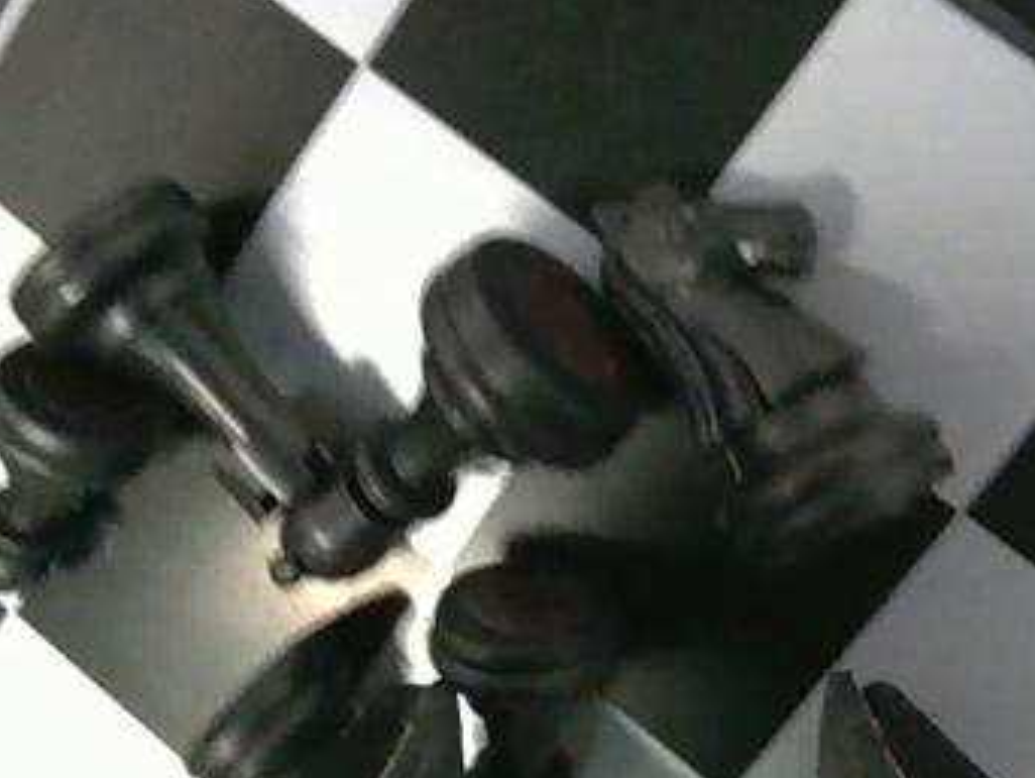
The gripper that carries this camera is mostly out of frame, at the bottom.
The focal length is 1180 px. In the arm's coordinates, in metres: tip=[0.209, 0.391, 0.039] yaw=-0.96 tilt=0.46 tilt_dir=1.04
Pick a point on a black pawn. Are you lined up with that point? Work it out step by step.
Black pawn: at (522, 628)
Going straight down, the gripper lands at: (654, 727)
Offset right in the image ≈ -0.008 m
Offset up in the image ≈ 0.011 m
Image right, in the arm's axes = (cos(yaw), sin(yaw)) = (cos(-0.96), sin(-0.96)) = (0.574, -0.819)
Image up, in the arm's axes = (-sin(yaw), cos(yaw)) = (0.819, 0.574)
Move = offset right · image right + offset up · image up = -0.008 · (0.574, -0.819) + 0.011 · (0.819, 0.574) = (0.004, 0.013) m
Target = tip + move = (0.209, 0.391) + (0.004, 0.013) = (0.213, 0.404) m
Distance to move = √(0.004² + 0.013²) = 0.014 m
Lined up (within 0.02 m)? 0.014 < 0.02, so yes
